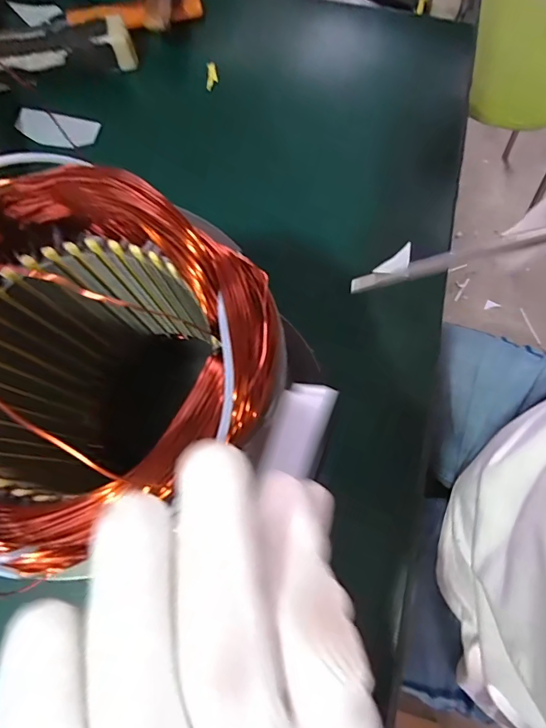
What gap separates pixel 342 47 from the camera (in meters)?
0.410

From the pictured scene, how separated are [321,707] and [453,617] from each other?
1.266 feet

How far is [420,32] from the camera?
1.315 ft

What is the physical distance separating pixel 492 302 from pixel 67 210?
3.796 ft

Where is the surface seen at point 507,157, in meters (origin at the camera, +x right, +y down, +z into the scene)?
(0.730, -0.630, 1.277)

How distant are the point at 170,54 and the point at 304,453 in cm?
44.7

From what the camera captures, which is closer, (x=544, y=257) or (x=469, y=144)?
(x=544, y=257)

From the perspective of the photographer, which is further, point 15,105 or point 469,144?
point 469,144

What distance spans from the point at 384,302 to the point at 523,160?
1.283 metres

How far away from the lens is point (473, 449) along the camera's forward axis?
466 millimetres

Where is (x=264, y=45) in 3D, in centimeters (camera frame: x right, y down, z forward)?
(-0.2, -30.4, 43.9)

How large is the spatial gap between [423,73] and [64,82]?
31.6 cm

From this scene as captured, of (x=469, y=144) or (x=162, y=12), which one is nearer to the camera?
(x=162, y=12)

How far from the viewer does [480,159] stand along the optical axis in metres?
1.293

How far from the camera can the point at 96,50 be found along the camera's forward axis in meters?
0.406

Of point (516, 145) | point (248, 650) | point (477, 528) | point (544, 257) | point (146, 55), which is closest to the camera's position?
point (248, 650)

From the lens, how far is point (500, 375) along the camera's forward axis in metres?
0.485

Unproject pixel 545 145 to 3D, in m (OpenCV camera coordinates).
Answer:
(0.805, -0.635, 1.203)

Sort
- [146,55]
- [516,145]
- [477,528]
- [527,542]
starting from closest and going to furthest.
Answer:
[527,542] < [477,528] < [146,55] < [516,145]

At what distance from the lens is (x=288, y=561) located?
0.115m

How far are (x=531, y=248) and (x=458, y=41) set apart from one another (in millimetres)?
908

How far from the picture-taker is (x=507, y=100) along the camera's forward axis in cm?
76.5

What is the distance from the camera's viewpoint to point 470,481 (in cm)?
41.3
